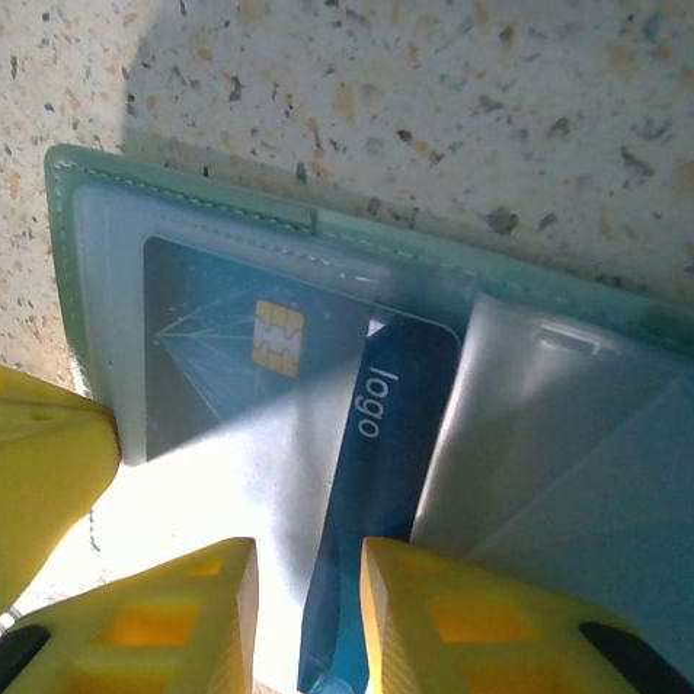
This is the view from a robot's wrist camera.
Suppose the gold chip seen at x=277, y=338 is moved to where the dark blue card seen at x=393, y=395 now sits. Which way does it go in the image, right or left? right
For a viewer looking at a mirror reflection of this photo, which item sits on the left-hand side, the gold chip seen at x=277, y=338 or the dark blue card seen at x=393, y=395? the dark blue card
